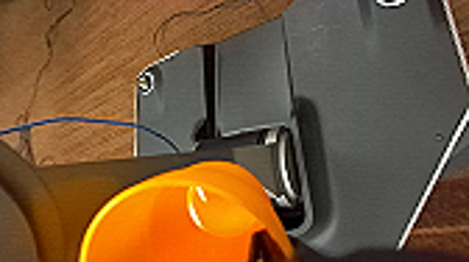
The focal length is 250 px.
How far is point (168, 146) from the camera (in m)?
0.586
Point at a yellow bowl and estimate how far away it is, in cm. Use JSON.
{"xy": [185, 216], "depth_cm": 15.9}
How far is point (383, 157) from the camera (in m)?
0.359
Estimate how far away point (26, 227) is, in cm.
12.6
